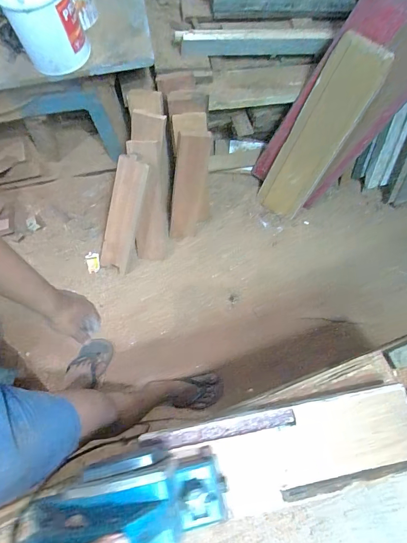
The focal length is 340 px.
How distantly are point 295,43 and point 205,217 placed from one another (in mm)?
657

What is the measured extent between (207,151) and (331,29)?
1.845ft

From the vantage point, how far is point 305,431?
55.5cm

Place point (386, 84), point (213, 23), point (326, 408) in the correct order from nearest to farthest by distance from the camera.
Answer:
point (326, 408) → point (386, 84) → point (213, 23)

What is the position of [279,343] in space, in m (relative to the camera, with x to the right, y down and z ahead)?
(0.278, 0.264, 1.228)

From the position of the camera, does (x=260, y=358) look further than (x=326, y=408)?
Yes

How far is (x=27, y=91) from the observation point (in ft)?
3.49

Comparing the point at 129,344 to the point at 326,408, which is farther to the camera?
the point at 129,344

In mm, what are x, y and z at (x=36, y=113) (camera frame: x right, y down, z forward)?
(-583, -549, 1172)

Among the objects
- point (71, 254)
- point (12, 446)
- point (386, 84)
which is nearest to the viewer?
point (12, 446)

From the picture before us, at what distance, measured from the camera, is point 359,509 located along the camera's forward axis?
22.42 inches

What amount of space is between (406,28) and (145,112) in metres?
0.78

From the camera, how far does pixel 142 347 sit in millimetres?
1249

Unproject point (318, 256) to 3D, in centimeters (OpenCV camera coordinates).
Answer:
(46.1, -5.9, 134.6)

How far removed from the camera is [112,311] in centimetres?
131.0

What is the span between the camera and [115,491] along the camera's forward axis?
1.436ft

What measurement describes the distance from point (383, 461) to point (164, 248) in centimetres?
99.5

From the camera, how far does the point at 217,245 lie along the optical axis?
1.37 meters

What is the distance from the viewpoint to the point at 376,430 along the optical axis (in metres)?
0.56

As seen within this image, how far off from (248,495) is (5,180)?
139.6 cm

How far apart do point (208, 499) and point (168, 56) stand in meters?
1.21

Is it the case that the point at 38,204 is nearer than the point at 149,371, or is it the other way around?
the point at 149,371

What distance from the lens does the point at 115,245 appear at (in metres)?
1.30
